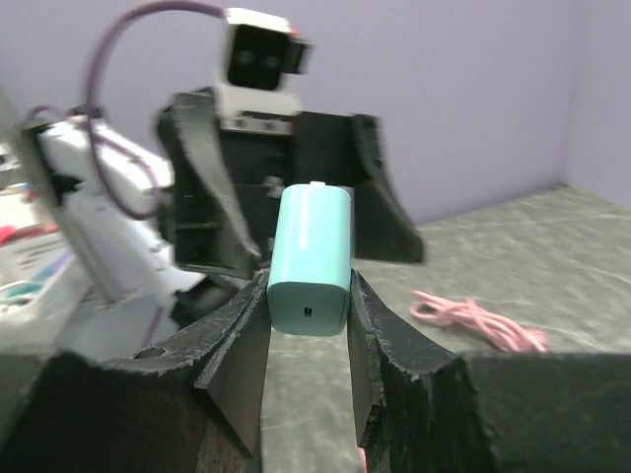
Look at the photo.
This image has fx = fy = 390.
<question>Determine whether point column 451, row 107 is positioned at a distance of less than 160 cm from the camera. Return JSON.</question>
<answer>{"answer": true}</answer>
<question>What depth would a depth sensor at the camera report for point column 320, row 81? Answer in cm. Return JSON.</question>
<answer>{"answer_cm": 69.4}</answer>
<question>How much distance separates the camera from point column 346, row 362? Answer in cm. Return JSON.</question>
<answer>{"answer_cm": 53.5}</answer>
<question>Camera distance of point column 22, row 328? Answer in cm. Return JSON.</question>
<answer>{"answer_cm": 64.2}</answer>
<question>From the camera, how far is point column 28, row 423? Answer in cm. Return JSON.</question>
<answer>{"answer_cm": 3.4}</answer>
